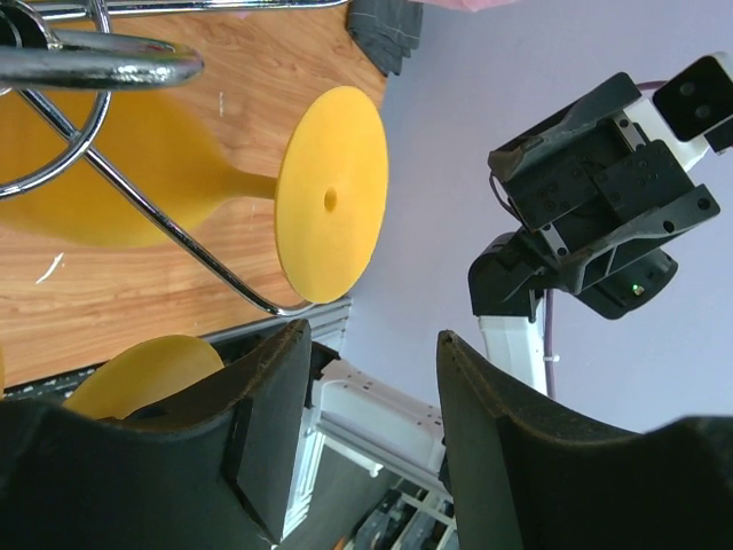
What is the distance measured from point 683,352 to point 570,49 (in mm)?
518

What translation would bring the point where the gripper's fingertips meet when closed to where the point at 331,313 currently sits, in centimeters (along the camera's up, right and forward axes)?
(-5.1, -8.4, 75.9)

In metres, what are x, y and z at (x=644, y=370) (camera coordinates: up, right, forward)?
(-0.149, 0.440, 0.720)

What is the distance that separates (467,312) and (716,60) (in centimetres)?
61.1

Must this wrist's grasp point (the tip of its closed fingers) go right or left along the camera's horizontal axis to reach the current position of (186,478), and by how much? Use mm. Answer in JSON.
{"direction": "left", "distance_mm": 23}

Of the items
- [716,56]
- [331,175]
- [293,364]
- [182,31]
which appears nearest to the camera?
[293,364]

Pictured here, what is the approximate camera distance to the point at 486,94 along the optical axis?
79.3 cm

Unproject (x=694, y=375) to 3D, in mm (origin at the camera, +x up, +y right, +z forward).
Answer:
(-150, 501, 689)

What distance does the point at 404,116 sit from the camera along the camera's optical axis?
86.0 cm

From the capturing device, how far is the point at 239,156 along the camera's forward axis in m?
0.561

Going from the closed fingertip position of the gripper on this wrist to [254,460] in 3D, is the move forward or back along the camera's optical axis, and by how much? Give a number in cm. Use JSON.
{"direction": "back", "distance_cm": 6.6}

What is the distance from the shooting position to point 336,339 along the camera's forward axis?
964mm

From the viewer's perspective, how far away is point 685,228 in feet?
0.858

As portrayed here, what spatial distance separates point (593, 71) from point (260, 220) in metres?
0.580

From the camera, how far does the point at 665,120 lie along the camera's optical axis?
292 mm

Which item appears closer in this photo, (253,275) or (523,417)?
(523,417)

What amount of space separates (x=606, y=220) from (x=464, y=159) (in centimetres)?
55.1

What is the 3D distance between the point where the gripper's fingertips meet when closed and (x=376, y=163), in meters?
0.065

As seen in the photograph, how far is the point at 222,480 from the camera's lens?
2.65 inches

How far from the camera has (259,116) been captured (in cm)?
57.0

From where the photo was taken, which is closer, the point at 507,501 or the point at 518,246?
the point at 507,501

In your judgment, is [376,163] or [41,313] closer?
[376,163]

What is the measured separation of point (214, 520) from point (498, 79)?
0.847 meters

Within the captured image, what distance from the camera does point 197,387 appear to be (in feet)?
0.295

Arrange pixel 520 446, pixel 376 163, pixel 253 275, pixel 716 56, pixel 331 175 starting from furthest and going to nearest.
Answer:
1. pixel 253 275
2. pixel 716 56
3. pixel 376 163
4. pixel 331 175
5. pixel 520 446

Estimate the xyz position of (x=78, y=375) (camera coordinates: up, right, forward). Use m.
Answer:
(-0.100, -0.306, 0.458)

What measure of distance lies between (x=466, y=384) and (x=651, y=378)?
2.514ft
